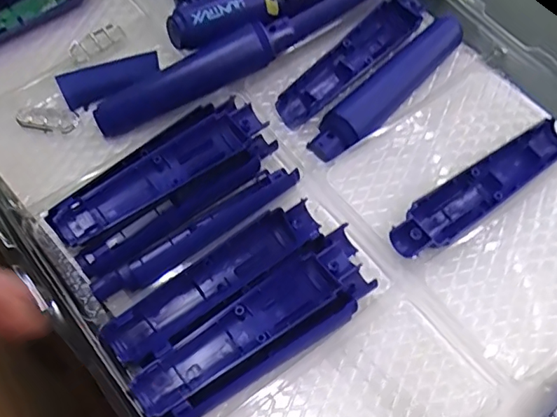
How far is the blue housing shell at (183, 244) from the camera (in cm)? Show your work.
Edge pixels: (97, 299), (298, 170)
Physical size ≈ 17.1 cm
Size in pixels = √((298 − 97)² + (299 − 170)²) = 239 px
Focal length ≈ 510 px
Distance = focal length × physical size ÷ size in pixels = 510 × 17.1 ÷ 239 = 36.5 cm
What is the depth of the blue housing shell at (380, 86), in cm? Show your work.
Edge pixels: (314, 153), (461, 27)
Physical size ≈ 15.9 cm
Size in pixels = √((461 − 314)² + (153 − 27)²) = 194 px
Distance = focal length × physical size ÷ size in pixels = 510 × 15.9 ÷ 194 = 41.8 cm
